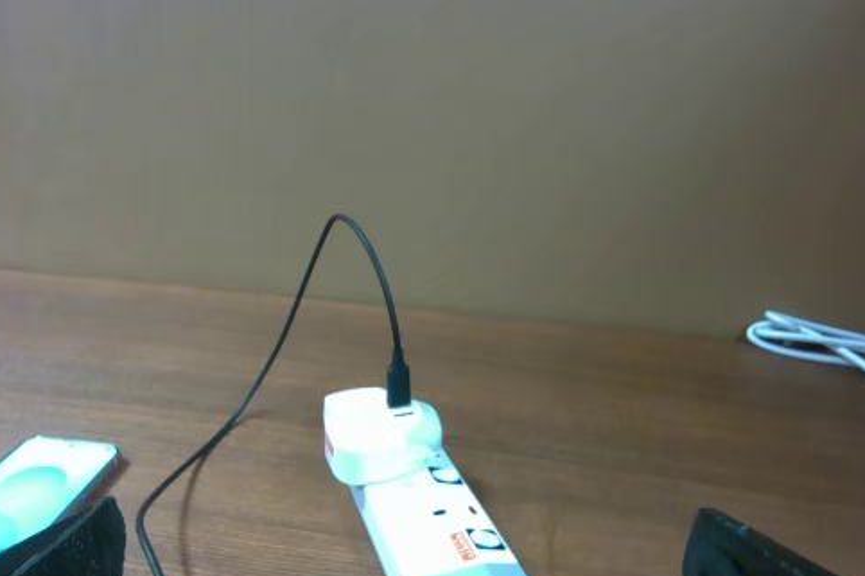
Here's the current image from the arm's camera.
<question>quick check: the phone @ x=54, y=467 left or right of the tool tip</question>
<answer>Left</answer>
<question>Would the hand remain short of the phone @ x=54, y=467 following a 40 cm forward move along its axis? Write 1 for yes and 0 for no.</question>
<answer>0</answer>
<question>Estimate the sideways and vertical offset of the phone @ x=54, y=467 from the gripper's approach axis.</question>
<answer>22.3 cm to the left, 16.4 cm down</answer>
